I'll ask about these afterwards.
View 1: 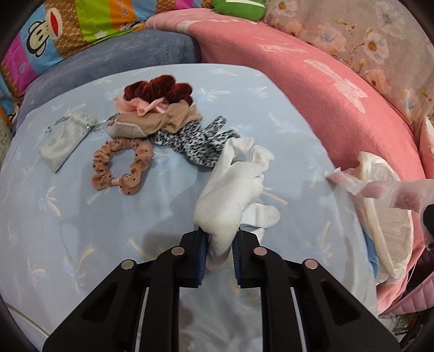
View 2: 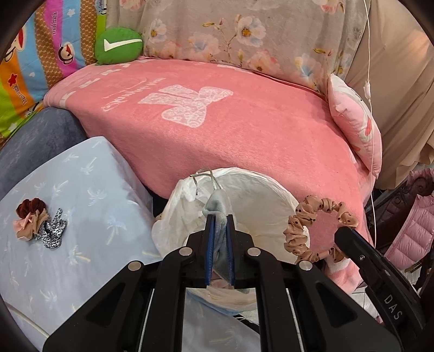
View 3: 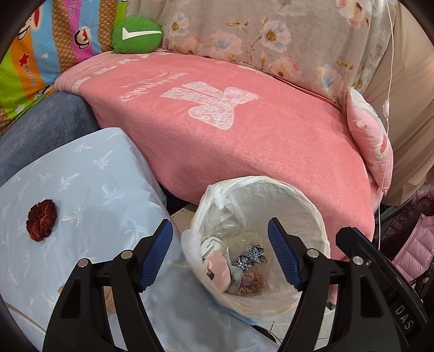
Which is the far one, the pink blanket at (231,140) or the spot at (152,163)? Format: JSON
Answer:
{"estimate": "spot at (152,163)"}
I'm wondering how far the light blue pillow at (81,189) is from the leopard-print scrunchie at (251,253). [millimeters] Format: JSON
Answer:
{"estimate_mm": 391}
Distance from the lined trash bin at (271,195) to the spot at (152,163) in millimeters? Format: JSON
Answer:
{"estimate_mm": 325}
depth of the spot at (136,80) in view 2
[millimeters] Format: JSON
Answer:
{"estimate_mm": 528}
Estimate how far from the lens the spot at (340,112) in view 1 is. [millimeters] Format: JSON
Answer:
{"estimate_mm": 282}
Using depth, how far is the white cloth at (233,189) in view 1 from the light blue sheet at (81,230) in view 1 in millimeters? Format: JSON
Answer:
{"estimate_mm": 153}
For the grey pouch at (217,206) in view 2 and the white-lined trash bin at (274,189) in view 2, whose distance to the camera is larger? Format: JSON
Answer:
{"estimate": "white-lined trash bin"}
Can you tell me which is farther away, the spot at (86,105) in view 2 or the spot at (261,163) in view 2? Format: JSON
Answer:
{"estimate": "spot at (86,105) in view 2"}
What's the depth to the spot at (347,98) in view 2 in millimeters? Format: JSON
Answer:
{"estimate_mm": 417}
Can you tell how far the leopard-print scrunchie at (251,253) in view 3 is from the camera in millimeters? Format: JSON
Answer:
{"estimate_mm": 364}
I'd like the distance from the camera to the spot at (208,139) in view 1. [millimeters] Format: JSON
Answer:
{"estimate_mm": 175}
